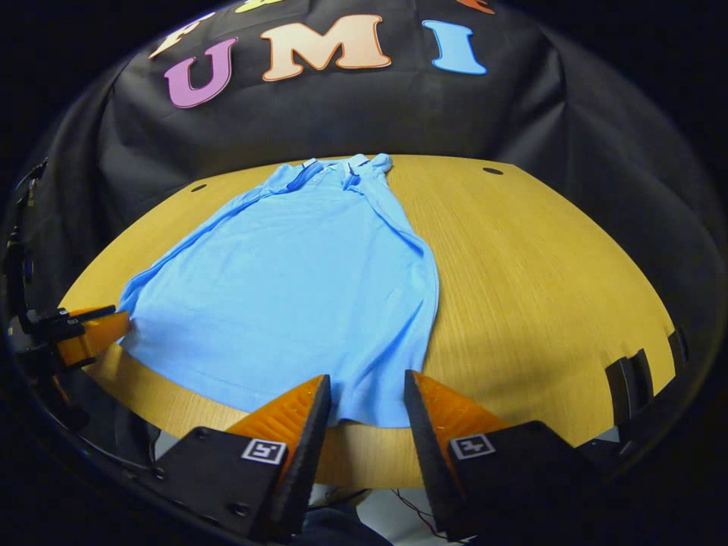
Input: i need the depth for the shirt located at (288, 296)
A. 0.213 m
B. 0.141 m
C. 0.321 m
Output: A.
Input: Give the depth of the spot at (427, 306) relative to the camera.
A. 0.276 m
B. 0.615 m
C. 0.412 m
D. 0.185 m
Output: D.
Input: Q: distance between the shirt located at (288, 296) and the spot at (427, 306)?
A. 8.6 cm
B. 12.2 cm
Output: B.
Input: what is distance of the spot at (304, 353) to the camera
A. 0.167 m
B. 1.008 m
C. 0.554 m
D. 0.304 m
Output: A.
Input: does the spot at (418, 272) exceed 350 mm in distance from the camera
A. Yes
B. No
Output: B.
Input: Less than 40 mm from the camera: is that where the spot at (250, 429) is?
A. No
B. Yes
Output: A.
